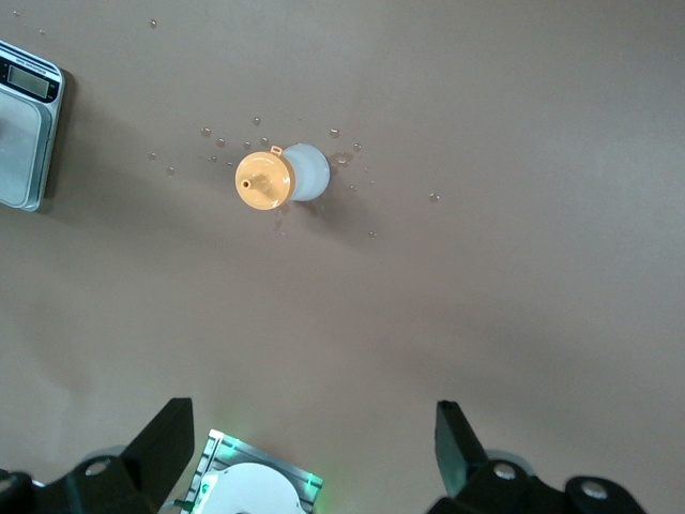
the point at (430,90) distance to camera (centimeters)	48.6
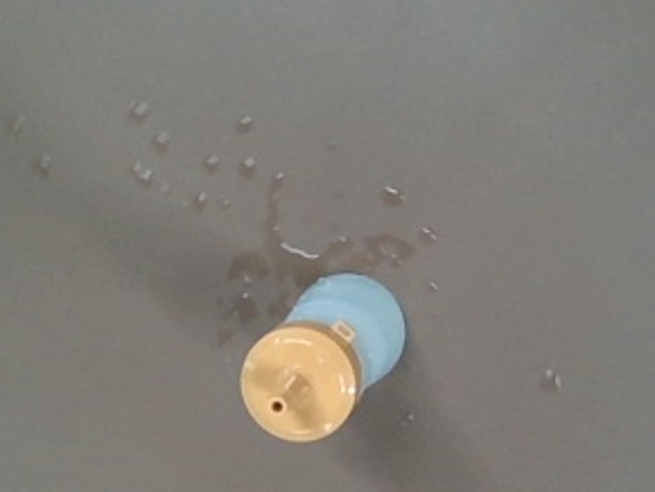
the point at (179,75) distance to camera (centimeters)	55.6
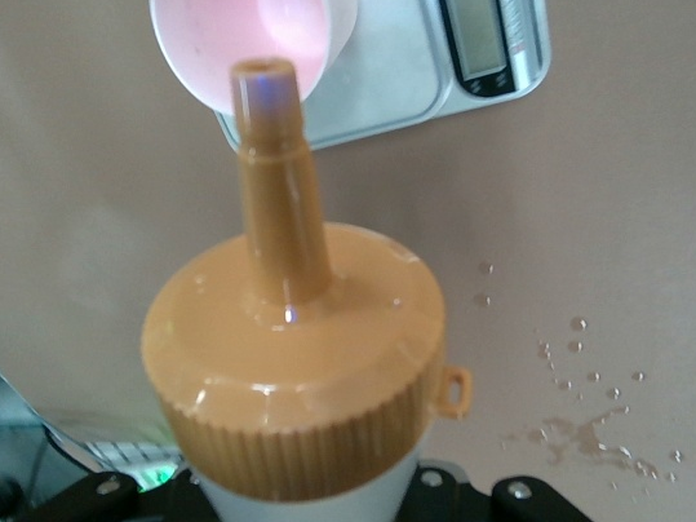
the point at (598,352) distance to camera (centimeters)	38.7
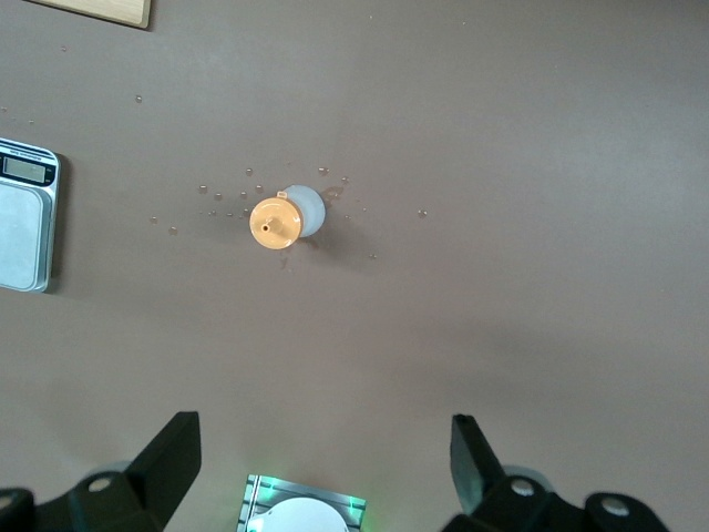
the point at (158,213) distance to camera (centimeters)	60.0
